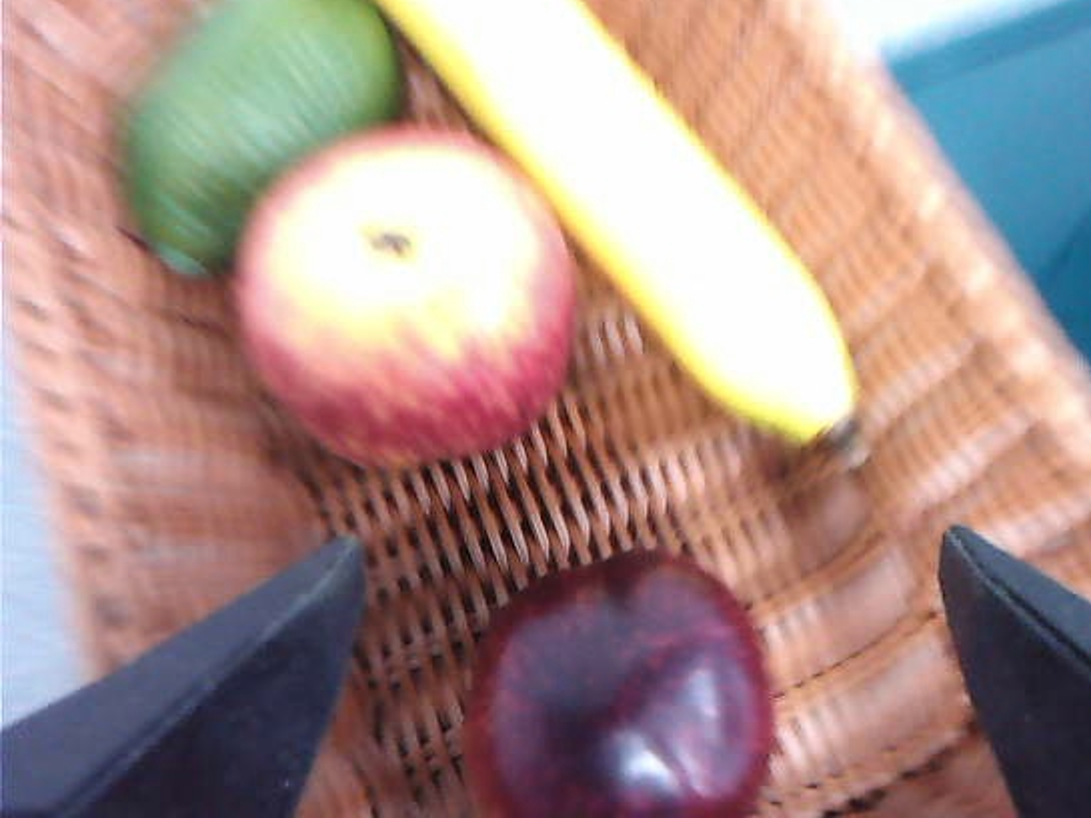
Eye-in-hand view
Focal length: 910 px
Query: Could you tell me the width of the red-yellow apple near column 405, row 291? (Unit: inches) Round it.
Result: About 3 in.
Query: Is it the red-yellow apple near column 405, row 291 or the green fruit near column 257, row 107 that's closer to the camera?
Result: The red-yellow apple.
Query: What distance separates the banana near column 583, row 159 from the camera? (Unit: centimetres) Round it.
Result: About 21 cm.
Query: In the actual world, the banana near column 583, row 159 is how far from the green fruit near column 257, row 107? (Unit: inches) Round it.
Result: About 3 in.
